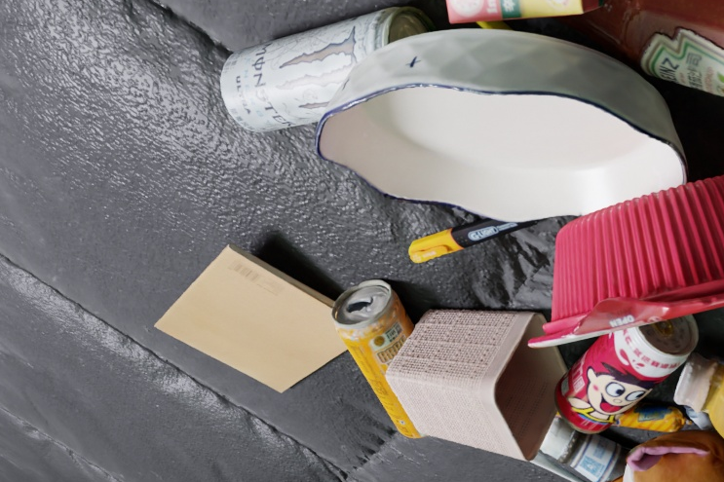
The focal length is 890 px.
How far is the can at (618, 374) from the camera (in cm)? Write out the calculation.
Endpoints: (560, 412), (692, 315)
Actual size ≈ 12.0 cm
Size in the image = √((692 - 560)² + (412 - 315)²) = 164 px
Distance from the camera = focal length × actual size / size in the image = 890 × 12.0 / 164 = 65.1 cm
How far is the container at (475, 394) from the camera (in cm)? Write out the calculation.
Endpoints: (385, 373), (564, 373)
Actual size ≈ 14.3 cm
Size in the image = 564 - 385 = 179 px
Distance from the camera = focal length × actual size / size in the image = 890 × 14.3 / 179 = 71.1 cm
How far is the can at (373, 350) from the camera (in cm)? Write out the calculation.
Endpoints: (346, 291), (422, 436)
Actual size ≈ 14.2 cm
Size in the image = √((422 - 346)² + (436 - 291)²) = 164 px
Distance from the camera = focal length × actual size / size in the image = 890 × 14.2 / 164 = 77.1 cm
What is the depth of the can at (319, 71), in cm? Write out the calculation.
Endpoints: (219, 87), (432, 27)
Actual size ≈ 14.0 cm
Size in the image = √((432 - 219)² + (87 - 27)²) = 221 px
Distance from the camera = focal length × actual size / size in the image = 890 × 14.0 / 221 = 56.4 cm
